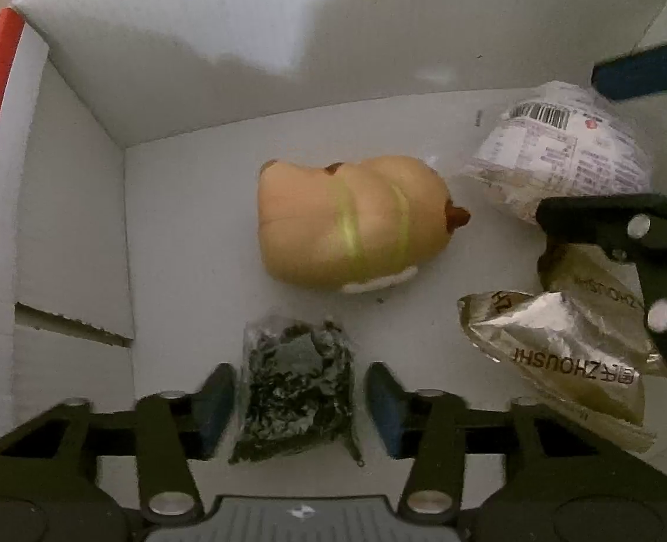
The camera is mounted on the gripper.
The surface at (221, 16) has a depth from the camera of 137 mm.
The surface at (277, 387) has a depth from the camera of 139 mm.
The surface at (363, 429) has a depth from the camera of 165 mm.
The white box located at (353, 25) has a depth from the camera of 154 mm.
